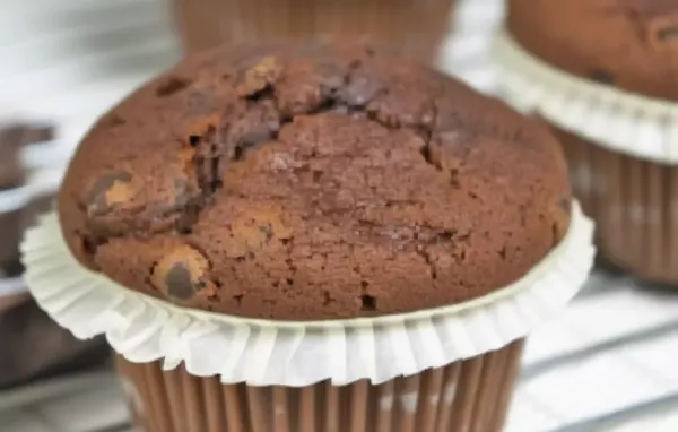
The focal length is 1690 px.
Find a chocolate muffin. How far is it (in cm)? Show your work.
Location: (312, 187)
Edges: (63, 187), (570, 191)
Span in the image = √((570 - 63)² + (191 - 187)²) = 507 px
Actual span ≈ 6.9 cm
Depth = focal length × actual span / span in the image = 1690 × 6.9 / 507 = 23.0 cm
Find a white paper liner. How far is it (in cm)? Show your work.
Location: (297, 339)
Edges: (40, 303), (550, 317)
Span in the image = √((550 - 40)² + (317 - 303)²) = 510 px
Actual span ≈ 6.8 cm
Depth = focal length × actual span / span in the image = 1690 × 6.8 / 510 = 22.5 cm
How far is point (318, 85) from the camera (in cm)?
23.9
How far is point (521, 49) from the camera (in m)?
0.305
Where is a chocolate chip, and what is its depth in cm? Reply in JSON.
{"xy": [183, 275], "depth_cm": 22.2}
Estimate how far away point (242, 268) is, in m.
0.222
